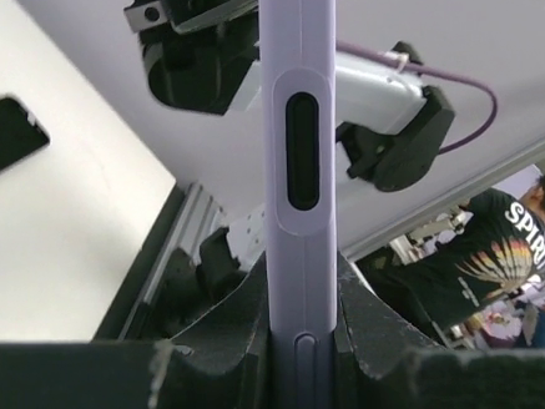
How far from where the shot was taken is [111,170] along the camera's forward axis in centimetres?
73.4

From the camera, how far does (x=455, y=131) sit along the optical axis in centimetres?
83.6

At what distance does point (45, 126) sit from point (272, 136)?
653mm

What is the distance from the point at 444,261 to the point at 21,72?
5.678 ft

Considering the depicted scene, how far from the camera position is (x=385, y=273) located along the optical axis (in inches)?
82.60

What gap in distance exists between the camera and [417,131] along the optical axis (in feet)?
1.432

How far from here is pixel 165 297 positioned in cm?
66.4

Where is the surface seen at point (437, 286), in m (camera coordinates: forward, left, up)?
(1.971, -0.679, -0.336)

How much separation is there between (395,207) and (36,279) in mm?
623

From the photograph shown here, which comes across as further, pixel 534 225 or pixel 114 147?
pixel 534 225

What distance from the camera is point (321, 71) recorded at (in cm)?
7.8

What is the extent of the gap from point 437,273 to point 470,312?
0.225 m

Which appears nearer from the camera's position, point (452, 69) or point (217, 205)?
point (452, 69)

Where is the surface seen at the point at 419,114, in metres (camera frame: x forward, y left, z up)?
(0.434, -0.134, 0.082)

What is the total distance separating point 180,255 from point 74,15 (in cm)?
40.9

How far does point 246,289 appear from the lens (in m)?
0.107

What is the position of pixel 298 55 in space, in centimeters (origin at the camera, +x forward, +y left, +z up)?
(7.8, -0.4, 2.4)

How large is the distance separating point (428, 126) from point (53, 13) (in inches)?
24.95

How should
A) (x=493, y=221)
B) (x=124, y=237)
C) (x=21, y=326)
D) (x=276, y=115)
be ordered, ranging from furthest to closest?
1. (x=493, y=221)
2. (x=124, y=237)
3. (x=21, y=326)
4. (x=276, y=115)

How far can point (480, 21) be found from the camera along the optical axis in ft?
2.434

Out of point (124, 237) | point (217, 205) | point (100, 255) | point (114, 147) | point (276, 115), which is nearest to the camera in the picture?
point (276, 115)

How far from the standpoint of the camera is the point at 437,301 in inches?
77.55

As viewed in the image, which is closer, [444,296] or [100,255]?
[100,255]
